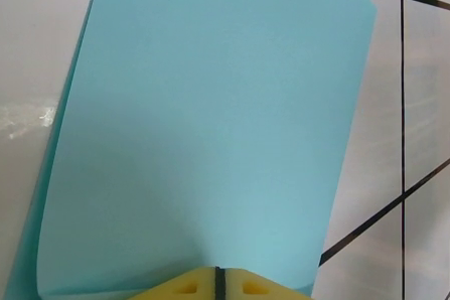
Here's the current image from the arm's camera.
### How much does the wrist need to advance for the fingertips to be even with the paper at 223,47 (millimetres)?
Something like 32 mm.

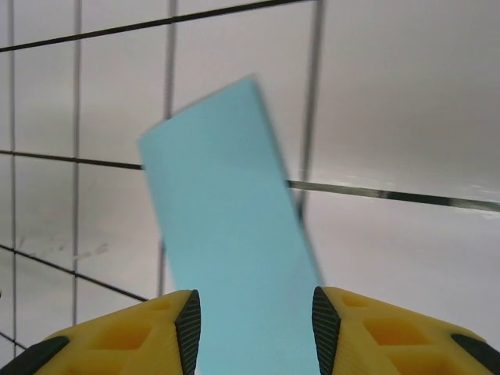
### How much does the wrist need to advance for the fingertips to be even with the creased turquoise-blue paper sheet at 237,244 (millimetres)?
Something like 89 mm.

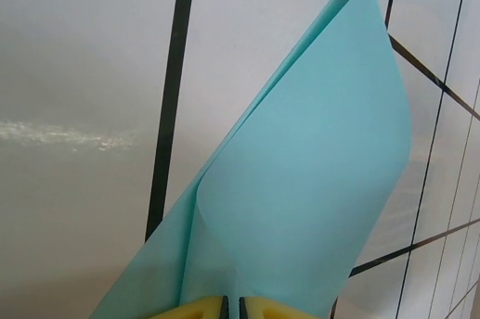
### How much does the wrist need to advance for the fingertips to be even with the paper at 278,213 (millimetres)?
Something like 26 mm.

